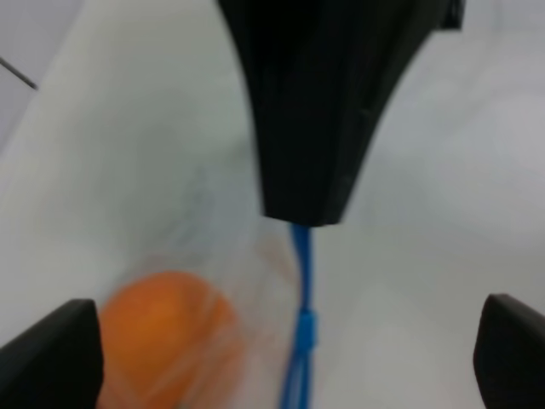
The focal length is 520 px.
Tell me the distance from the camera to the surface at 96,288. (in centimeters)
Close to 38.3cm.

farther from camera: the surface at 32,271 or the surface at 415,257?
the surface at 32,271

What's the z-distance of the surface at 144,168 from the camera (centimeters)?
41.8cm, roughly.

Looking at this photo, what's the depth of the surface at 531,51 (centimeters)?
About 33.4cm from the camera.

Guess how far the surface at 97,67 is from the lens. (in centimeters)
Close to 50.2cm.

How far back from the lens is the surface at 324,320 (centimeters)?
That's 31.0cm.

